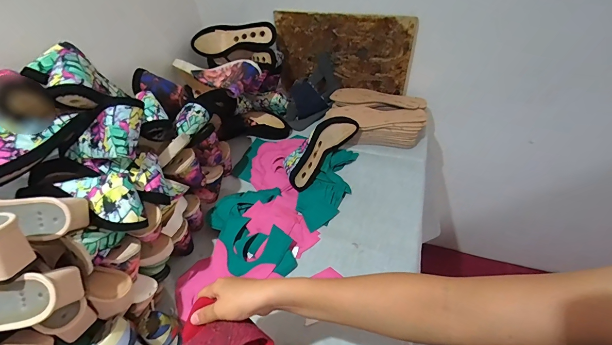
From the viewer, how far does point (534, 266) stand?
4.345 ft

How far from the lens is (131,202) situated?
0.47 m

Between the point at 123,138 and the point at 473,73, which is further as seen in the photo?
the point at 473,73

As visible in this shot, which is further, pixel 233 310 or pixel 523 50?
pixel 523 50

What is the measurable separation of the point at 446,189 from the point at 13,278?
3.850 feet

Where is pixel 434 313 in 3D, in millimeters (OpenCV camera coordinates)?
(133, 147, 323)

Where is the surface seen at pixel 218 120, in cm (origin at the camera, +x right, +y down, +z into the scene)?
(-21.0, -12.4, 74.9)

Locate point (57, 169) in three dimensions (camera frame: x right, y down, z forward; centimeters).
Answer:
(-43.8, -0.4, 54.2)

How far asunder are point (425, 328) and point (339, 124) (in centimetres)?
52.6

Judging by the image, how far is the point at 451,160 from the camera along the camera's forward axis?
105.4 cm

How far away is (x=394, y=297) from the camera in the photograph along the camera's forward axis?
34.5 cm

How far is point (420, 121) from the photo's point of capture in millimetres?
817

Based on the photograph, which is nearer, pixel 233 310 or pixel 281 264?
pixel 233 310

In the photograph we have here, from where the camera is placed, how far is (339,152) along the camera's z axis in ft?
2.70

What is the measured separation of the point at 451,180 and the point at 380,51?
553mm

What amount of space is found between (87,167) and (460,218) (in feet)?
4.01

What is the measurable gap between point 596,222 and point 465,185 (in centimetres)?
45.0

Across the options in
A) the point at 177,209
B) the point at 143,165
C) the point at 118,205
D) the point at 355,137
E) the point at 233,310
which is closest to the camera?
the point at 233,310

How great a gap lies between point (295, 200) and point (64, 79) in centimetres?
47.3

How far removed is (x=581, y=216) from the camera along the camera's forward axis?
3.574 ft

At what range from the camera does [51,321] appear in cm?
38.5

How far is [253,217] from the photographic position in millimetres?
673

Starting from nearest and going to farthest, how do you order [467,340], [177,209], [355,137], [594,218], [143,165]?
[467,340] → [143,165] → [177,209] → [355,137] → [594,218]
